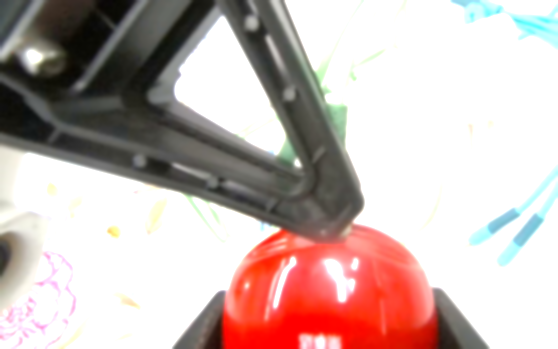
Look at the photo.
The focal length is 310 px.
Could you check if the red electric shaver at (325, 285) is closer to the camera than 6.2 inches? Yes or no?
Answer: yes
